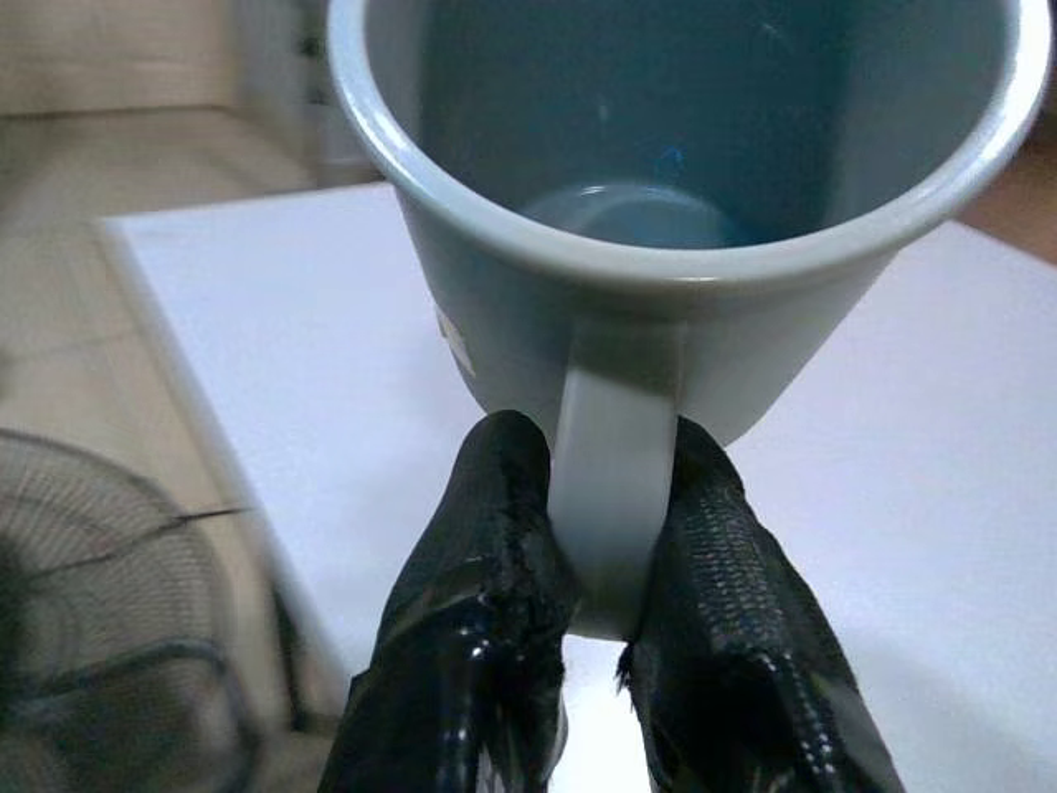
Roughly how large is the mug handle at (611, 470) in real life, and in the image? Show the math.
True span ≈ 3.4 cm
Edge pixels: (592, 634), (629, 323)
Apparent span = √((629 - 592)² + (634 - 323)²) = 313 px
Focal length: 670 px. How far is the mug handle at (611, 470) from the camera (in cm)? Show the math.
Distance = focal length · true span / apparent span = 670 · 3.4 / 313 = 7.3 cm
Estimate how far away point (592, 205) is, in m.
0.156
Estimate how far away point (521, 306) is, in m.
0.073
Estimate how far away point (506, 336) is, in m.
0.083
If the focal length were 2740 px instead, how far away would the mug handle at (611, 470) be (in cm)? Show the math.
Distance = focal length · true span / apparent span = 2740 · 3.4 / 313 = 29.8 cm
